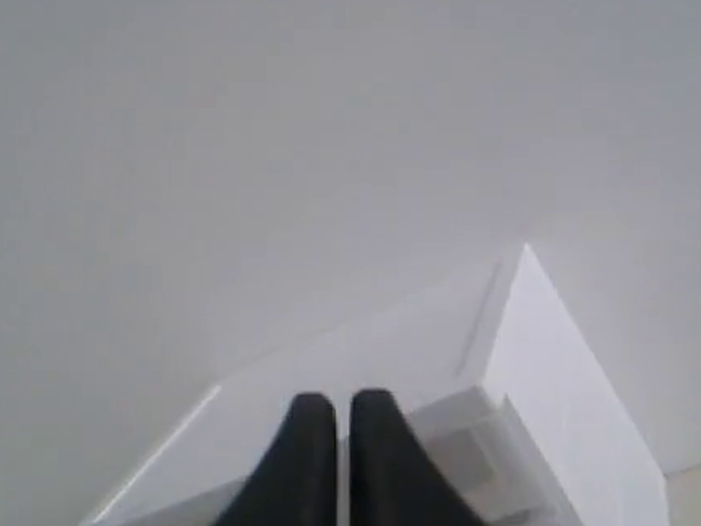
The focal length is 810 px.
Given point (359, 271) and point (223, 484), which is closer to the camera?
point (223, 484)

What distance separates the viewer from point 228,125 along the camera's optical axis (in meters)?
0.673

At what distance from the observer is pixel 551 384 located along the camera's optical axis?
0.523 metres

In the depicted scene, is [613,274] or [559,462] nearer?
[559,462]

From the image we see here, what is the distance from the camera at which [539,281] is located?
2.033 feet

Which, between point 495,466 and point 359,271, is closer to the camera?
point 495,466

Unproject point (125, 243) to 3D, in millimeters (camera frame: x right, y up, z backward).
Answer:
(-206, 18, -738)

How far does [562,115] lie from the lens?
59.8 cm

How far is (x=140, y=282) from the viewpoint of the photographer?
748 mm

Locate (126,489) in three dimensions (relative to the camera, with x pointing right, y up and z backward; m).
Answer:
(-0.170, -0.171, -0.622)

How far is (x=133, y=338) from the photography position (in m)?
0.772

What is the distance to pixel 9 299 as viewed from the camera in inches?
31.38

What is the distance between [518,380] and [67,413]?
1.733ft

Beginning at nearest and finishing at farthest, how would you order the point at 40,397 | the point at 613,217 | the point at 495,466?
the point at 495,466, the point at 613,217, the point at 40,397

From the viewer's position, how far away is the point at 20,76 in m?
0.712

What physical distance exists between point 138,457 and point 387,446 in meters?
0.773

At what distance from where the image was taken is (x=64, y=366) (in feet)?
2.645

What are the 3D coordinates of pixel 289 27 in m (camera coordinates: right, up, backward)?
(-0.049, 0.187, -0.632)

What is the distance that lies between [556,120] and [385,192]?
0.476 ft

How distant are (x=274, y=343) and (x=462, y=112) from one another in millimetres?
271

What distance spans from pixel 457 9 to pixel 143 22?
0.858ft

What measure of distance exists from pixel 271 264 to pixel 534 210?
231 mm

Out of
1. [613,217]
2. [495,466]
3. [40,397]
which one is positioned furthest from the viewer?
[40,397]
